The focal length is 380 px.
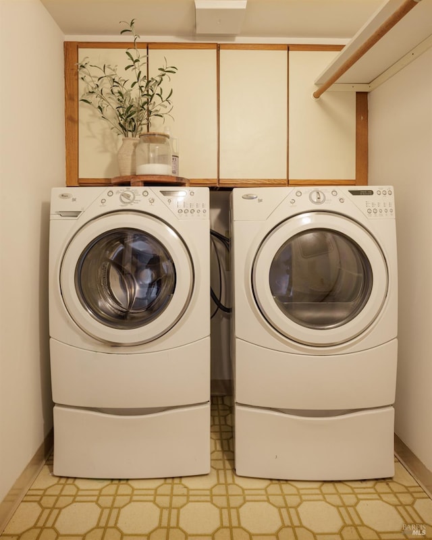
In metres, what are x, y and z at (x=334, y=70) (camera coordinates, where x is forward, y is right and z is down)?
(1.76, 0.55, -0.92)

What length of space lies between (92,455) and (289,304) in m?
1.00

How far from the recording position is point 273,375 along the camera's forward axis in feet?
4.97

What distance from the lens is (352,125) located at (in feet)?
6.57

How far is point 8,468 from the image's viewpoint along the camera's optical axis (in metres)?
1.35

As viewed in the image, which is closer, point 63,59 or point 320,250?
point 320,250

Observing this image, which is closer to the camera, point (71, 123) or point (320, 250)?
point (320, 250)

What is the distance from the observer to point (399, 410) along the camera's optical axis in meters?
1.72

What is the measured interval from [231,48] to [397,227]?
1.22 meters

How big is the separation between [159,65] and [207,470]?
192 cm

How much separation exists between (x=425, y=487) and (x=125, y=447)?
1.18 metres

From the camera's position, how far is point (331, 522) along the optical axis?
1.33 meters

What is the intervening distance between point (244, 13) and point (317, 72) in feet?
1.61

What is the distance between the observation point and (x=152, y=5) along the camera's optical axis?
1.71m

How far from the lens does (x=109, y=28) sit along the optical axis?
191 centimetres

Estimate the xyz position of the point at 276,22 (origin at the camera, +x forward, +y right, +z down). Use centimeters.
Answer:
(184, 29, -120)

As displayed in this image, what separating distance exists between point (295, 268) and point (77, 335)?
0.90 meters

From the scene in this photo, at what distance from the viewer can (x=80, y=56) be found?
194 cm

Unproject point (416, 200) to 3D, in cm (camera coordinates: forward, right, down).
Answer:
(158, 83, -29)

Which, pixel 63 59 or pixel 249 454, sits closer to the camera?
pixel 249 454

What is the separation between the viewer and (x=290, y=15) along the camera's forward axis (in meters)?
1.78
